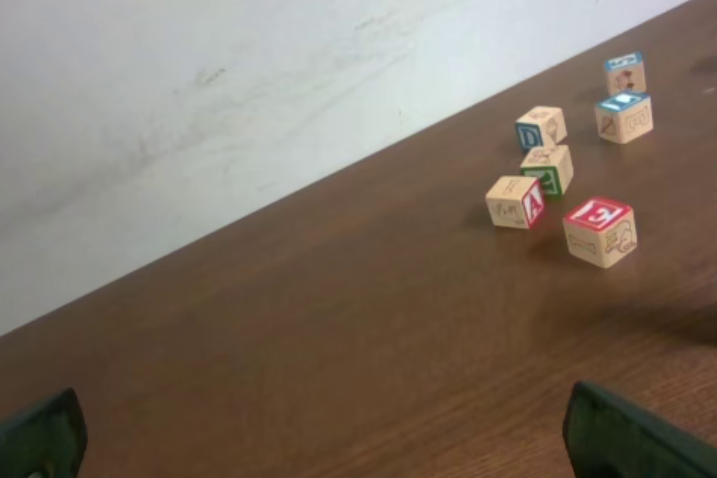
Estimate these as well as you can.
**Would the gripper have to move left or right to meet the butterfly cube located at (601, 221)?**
right

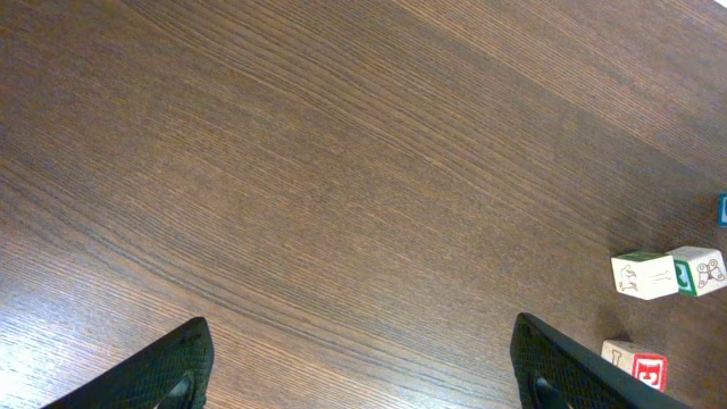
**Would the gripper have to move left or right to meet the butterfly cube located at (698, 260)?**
right

